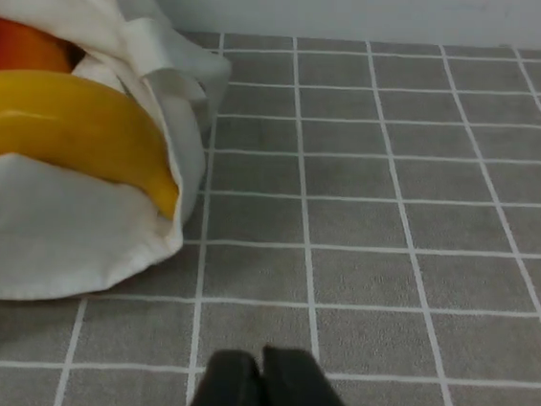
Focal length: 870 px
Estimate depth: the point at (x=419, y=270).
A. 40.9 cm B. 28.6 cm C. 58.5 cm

A.

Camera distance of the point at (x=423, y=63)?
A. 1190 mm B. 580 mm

B.

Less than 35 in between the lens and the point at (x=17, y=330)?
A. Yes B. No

A.

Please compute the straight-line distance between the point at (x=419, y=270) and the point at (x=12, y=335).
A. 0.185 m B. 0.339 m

A.

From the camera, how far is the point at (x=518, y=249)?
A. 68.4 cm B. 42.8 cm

B.

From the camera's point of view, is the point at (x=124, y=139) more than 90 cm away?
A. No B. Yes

A.

